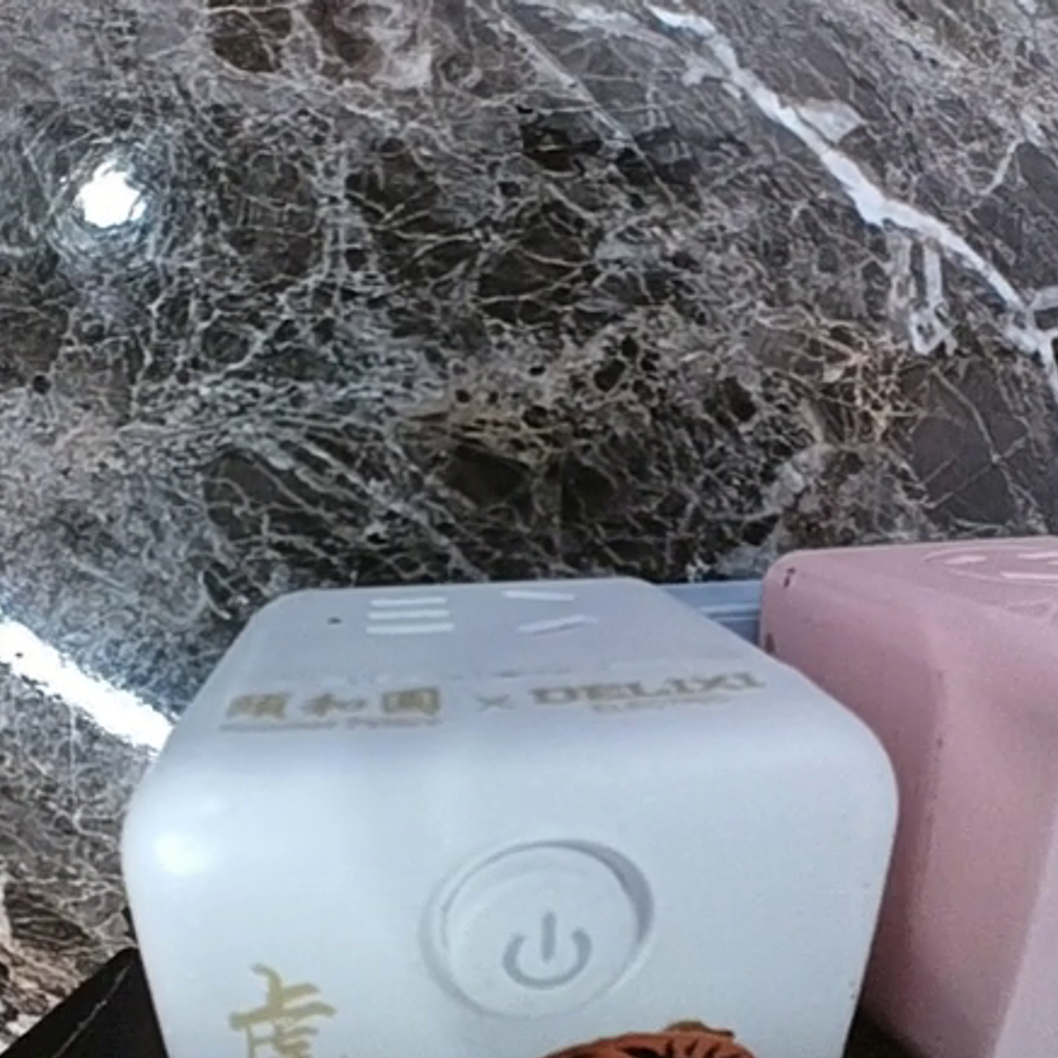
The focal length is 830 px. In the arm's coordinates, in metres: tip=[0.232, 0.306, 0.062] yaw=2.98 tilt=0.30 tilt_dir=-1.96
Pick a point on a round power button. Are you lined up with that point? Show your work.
Round power button: at (543, 926)
Where the gripper would land: (442, 835)
Offset right in the image ~ 0.002 m
Offset up in the image ~ 0.036 m (measured parallel to the ground, though from here the point appears below the landing spot)
Image right, in the arm's axes = (cos(yaw), sin(yaw)) = (cos(2.98), sin(2.98)) = (-0.987, 0.161)
Image up, in the arm's axes = (-sin(yaw), cos(yaw)) = (-0.161, -0.987)
Move = offset right * image right + offset up * image up = 0.002 * (-0.987, 0.161) + 0.036 * (-0.161, -0.987) = (-0.008, -0.035) m
Target = tip + move = (0.232, 0.306) + (-0.008, -0.035) = (0.224, 0.271) m
Length of the move = sqrt((-0.008)**2 + (-0.035)**2) = 0.036 m
Lined up (within 0.02 m)? 0.036 >= 0.02, so no
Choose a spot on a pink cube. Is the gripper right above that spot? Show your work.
Pink cube: at (1054, 691)
Where the gripper would land: (442, 835)
Offset right in the image ~ 0.044 m
Offset up in the image ~ 0.050 m
Image right, in the arm's axes = (cos(yaw), sin(yaw)) = (cos(2.98), sin(2.98)) = (-0.987, 0.161)
Image up, in the arm's axes = (-sin(yaw), cos(yaw)) = (-0.161, -0.987)
Move = offset right * image right + offset up * image up = 0.044 * (-0.987, 0.161) + 0.050 * (-0.161, -0.987) = (-0.051, -0.042) m
Target = tip + move = (0.232, 0.306) + (-0.051, -0.042) = (0.181, 0.264) m
Length of the move = sqrt((-0.051)**2 + (-0.042)**2) = 0.066 m
Lined up (within 0.02 m)? 0.066 >= 0.02, so no
